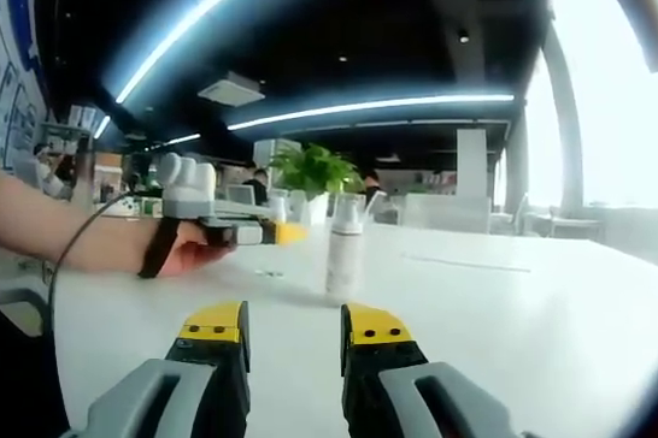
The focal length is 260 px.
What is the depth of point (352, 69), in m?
3.258
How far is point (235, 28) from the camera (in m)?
2.540
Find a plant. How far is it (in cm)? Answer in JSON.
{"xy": [315, 170], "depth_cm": 94.6}
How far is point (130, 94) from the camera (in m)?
3.879
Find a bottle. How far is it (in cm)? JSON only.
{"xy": [345, 248], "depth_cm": 25.1}
